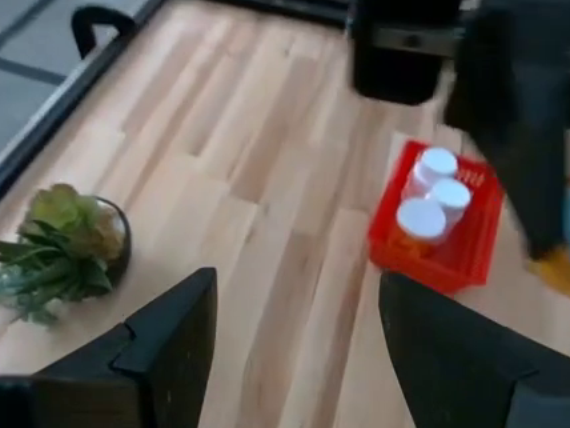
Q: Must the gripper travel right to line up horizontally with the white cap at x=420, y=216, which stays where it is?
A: yep
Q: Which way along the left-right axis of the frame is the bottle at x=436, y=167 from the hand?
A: right
